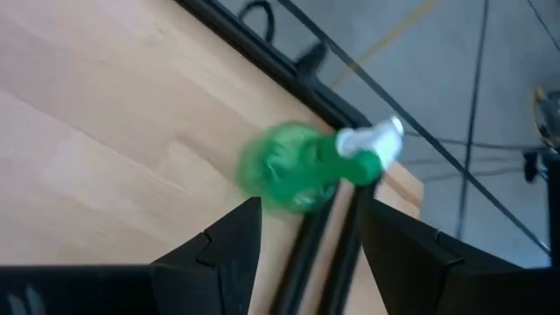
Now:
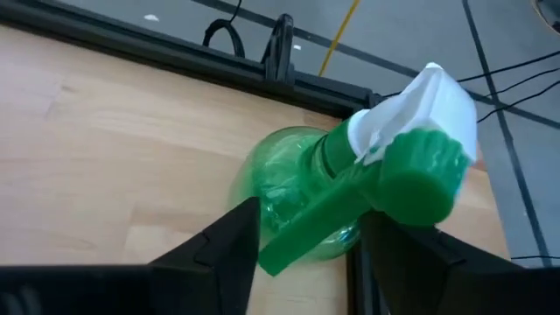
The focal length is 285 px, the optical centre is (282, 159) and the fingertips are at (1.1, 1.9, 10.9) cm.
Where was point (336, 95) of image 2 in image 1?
[338, 111]
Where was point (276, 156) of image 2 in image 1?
[285, 137]
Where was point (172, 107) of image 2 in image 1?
[224, 72]
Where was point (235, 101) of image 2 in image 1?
[267, 86]
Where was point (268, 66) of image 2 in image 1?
[300, 71]
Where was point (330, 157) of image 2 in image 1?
[322, 151]
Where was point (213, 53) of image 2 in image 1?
[268, 48]
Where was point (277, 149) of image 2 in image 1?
[287, 133]
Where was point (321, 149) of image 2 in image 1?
[317, 146]
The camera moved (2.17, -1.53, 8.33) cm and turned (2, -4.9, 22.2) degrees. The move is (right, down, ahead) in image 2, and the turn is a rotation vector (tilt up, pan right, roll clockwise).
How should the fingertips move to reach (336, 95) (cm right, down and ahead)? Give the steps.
Match in image 1: (338, 111)
Lens distortion: small
Corrected for the turn = (338, 111) rotated by (-2, 4.9, -22.2) degrees = (342, 98)
Disparity in x = 342 − 336 = 6 px, too small to triangulate
Depth ≈ 25.6 cm
Right of the camera = (x − centre x) × depth / focal length = (336 − 282) × 25.6 / 285 = 4.9 cm
Down from the camera = (y − centre y) × depth / focal length = (95 − 159) × 25.6 / 285 = -5.7 cm
From the fingertips = (right, down, depth) − fingertips = (4.9, -5.7, 25.6) − (1.1, 1.9, 10.9) = (3.8, -7.6, 14.7) cm
Between the fingers? no
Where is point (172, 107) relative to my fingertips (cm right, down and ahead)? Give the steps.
Match in image 1: (224, 72)
Lens distortion: small
Corrected for the turn = (224, 72) rotated by (-2, 4.9, -22.2) degrees = (223, 107)
Disparity in x = 223 − 172 = 51 px
Pixels from centre = 223 − 282 = -59 px
Depth = (focal length × move right − pixels from centre × move ahead) / disparity = (285 × 2.17 − (-59) × 8.33) / 51 = (618.45 − (-491.47)) / 51 = 1109.92 / 51 = 21.8 cm
Right of the camera = (x − centre x) × depth / focal length = (172 − 282) × 21.8 / 285 = -8.4 cm
Down from the camera = (y − centre y) × depth / focal length = (107 − 159) × 21.8 / 285 = -4.0 cm
From the fingertips = (right, down, depth) − fingertips = (-8.4, -4.0, 21.8) − (1.1, 1.9, 10.9) = (-9.5, -5.9, 10.9) cm
Between the fingers? no
